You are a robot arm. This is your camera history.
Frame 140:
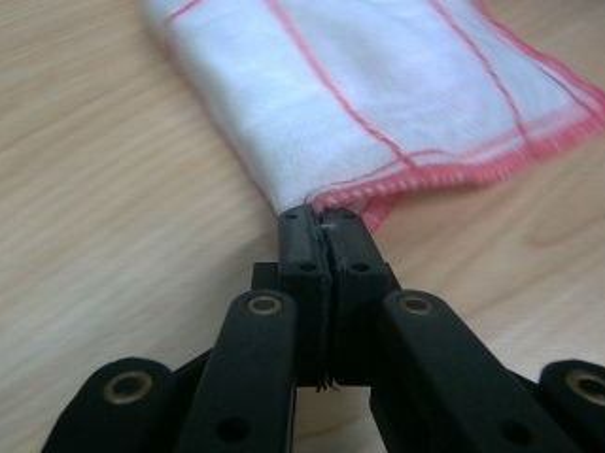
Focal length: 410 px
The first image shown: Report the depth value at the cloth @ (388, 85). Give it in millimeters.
The depth is 133 mm.
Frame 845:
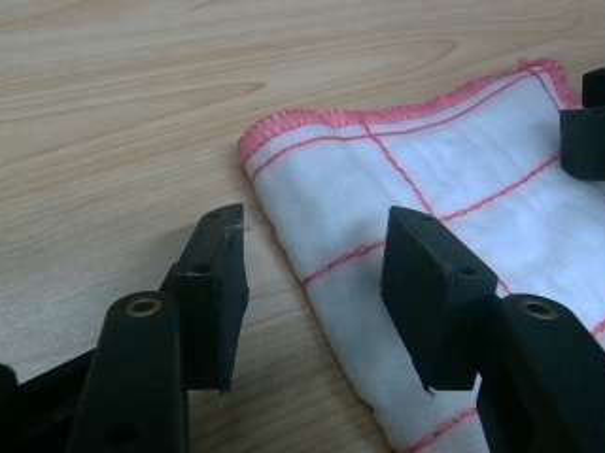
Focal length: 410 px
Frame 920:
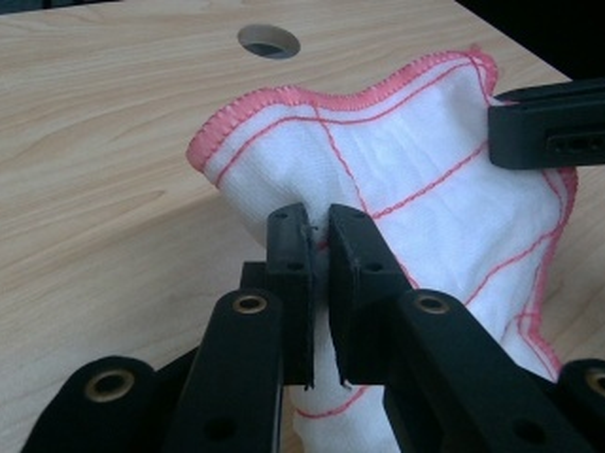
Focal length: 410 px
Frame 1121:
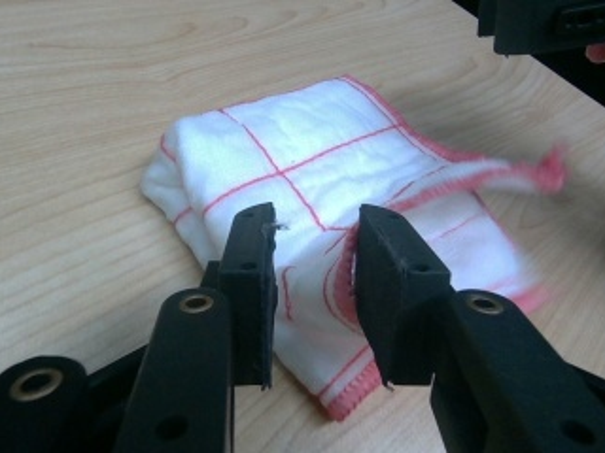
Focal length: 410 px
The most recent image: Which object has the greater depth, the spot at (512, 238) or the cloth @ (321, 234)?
That would be the spot at (512, 238).
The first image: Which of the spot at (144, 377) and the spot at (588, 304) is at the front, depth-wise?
It's the spot at (144, 377).
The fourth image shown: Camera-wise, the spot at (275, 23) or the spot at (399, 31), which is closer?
Looks like the spot at (275, 23).
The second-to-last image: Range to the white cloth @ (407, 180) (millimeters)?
It's about 137 mm away.
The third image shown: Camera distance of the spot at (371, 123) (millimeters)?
I'd say 141 mm.
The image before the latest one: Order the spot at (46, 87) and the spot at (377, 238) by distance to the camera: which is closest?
That would be the spot at (377, 238).
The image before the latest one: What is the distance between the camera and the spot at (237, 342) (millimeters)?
62 mm or so.
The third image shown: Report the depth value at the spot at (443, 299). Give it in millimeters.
It's 73 mm away.
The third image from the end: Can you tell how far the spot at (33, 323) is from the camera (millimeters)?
It's 92 mm away.
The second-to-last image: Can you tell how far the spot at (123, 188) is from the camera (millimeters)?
I'd say 208 mm.
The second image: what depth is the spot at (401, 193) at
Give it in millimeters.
Somewhere near 113 mm.
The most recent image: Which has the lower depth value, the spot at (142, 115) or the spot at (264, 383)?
The spot at (264, 383), it seems.
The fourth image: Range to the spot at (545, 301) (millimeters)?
Depth: 209 mm.
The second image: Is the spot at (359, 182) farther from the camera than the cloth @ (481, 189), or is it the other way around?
Farther: the cloth @ (481, 189)
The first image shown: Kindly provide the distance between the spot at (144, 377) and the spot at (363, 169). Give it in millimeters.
Looks like 76 mm.
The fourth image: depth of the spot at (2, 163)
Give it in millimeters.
Depth: 157 mm.
